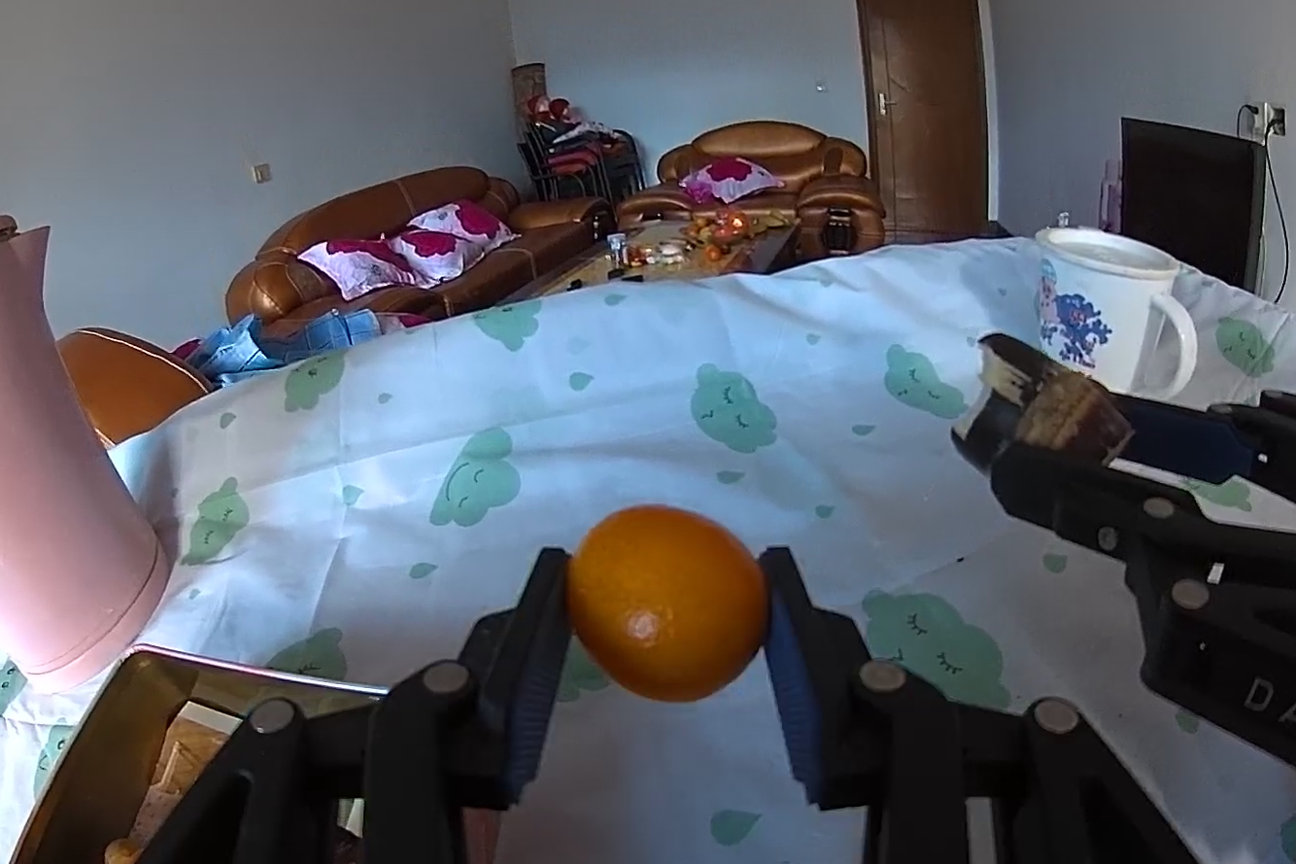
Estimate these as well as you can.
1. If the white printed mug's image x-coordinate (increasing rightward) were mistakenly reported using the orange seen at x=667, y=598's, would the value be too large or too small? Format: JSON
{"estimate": "too small"}
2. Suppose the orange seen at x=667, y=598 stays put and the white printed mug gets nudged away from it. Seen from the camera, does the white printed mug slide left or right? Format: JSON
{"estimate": "right"}
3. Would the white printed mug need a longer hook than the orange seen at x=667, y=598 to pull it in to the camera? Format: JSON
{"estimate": "yes"}
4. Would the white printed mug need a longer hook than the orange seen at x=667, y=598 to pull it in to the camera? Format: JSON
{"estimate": "yes"}
